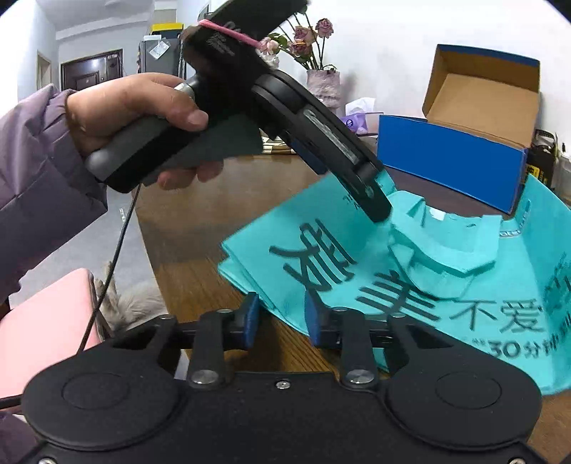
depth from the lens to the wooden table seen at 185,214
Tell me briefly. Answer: 12.5 inches or so.
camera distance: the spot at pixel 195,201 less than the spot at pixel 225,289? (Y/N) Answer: N
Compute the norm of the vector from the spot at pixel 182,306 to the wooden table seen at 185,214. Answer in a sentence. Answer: My estimate is 6.6 inches.
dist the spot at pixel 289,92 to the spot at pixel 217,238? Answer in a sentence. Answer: My estimate is 6.5 inches.
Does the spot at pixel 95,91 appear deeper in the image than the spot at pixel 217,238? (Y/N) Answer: N
